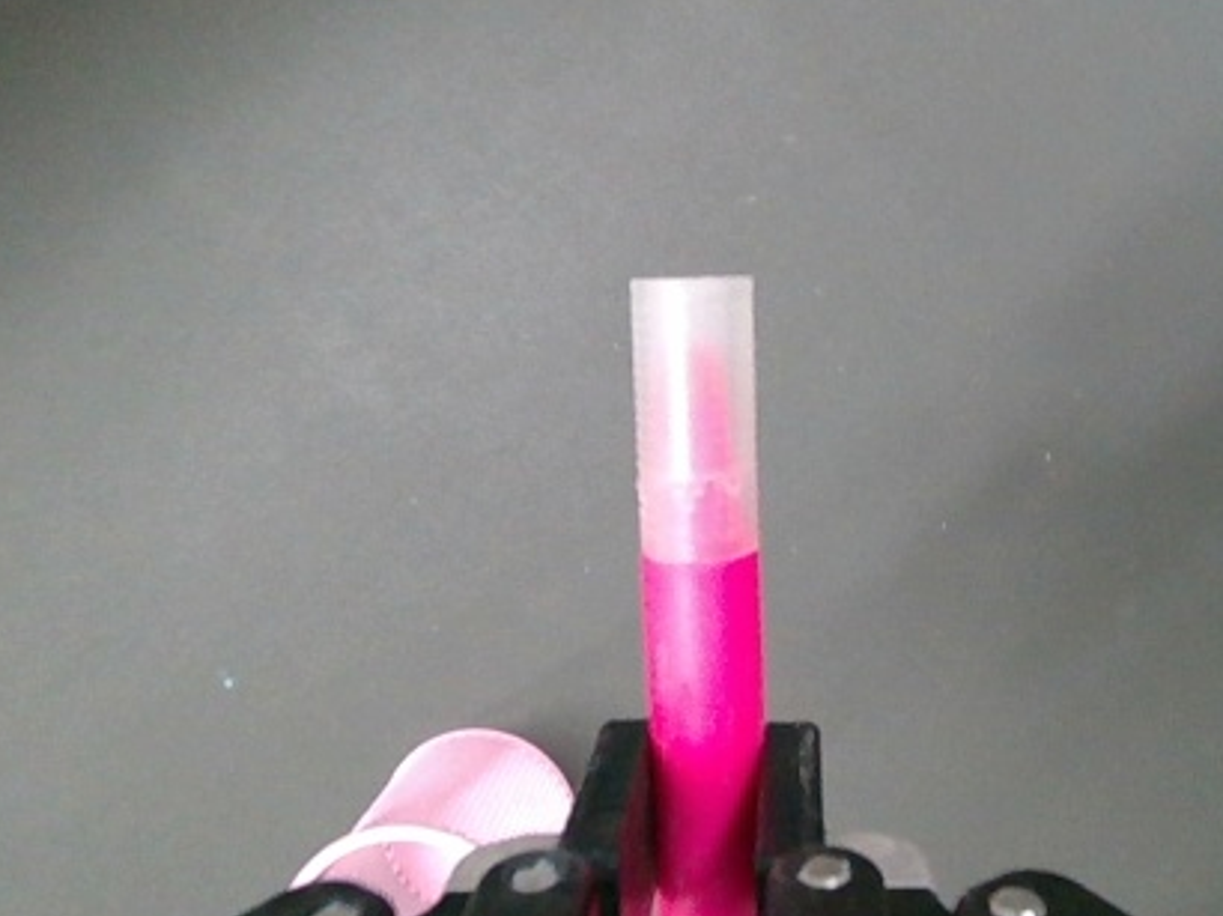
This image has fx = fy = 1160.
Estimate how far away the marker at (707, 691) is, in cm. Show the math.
True size ≈ 1.4 cm
Opposite edges: (649, 694), (765, 690)
Apparent size = √((765 − 649)² + (694 − 690)²) = 116 px
Distance from the camera = focal length × true size ÷ apparent size = 1160 × 1.4 ÷ 116 = 14.0 cm
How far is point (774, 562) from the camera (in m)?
0.467
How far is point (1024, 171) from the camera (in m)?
0.451
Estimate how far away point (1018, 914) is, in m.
0.108
